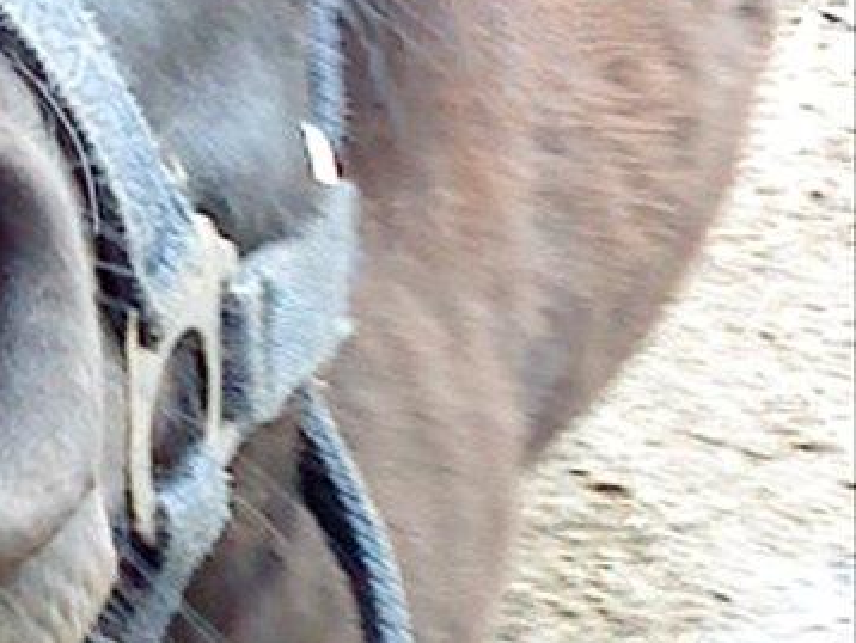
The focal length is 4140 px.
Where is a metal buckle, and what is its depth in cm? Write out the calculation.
Location: (156, 357)
Edge pixels: (137, 536), (211, 223)
Apparent size = √((211 - 137)² + (536 - 223)²) = 322 px
Physical size ≈ 5.5 cm
Distance from the camera = focal length · physical size / apparent size = 4140 · 5.5 / 322 = 70.7 cm
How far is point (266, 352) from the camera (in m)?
0.755
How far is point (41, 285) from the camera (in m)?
0.610
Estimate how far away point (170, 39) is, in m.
0.727
